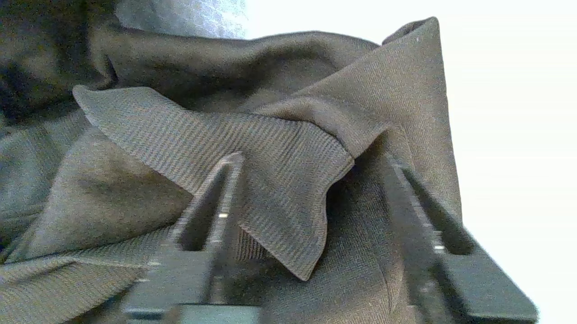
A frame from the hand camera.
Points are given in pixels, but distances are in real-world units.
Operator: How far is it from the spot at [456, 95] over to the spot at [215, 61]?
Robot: about 14.2 cm
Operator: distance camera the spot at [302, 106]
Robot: about 11.8 cm
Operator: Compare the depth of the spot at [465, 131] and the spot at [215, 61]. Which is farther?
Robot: the spot at [465, 131]
